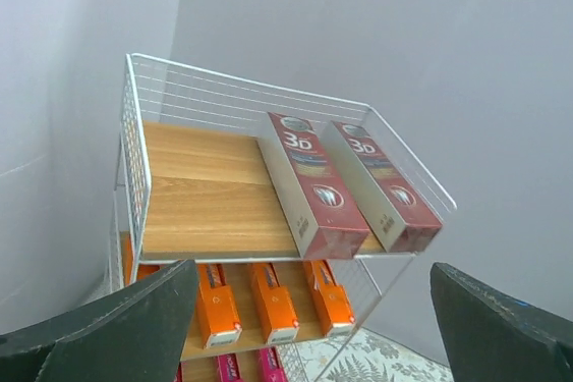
Q1. is the red carton near x=328, y=225 thinner than 30 millimetres across
(yes/no)
A1. No.

Q2. Guess how far the red carton near x=328, y=225 is from the lens. Use mm.
A2. ~345 millimetres.

